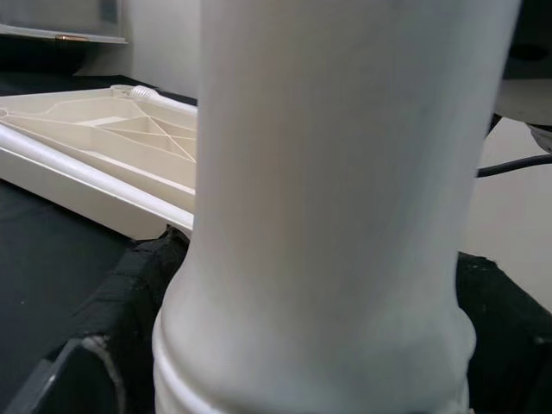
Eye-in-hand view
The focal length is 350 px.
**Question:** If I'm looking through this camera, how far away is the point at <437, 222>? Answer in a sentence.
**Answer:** In this image, the depth of the point at <437, 222> is roughly 0.060 m.

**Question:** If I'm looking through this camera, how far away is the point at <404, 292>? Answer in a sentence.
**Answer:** In this image, the depth of the point at <404, 292> is roughly 0.061 m.

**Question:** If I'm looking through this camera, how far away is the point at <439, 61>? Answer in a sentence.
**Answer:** In this image, the depth of the point at <439, 61> is roughly 0.050 m.

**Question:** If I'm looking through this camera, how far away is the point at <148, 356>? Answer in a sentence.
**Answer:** In this image, the depth of the point at <148, 356> is roughly 0.066 m.

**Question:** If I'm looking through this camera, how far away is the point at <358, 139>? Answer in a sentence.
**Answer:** In this image, the depth of the point at <358, 139> is roughly 0.051 m.

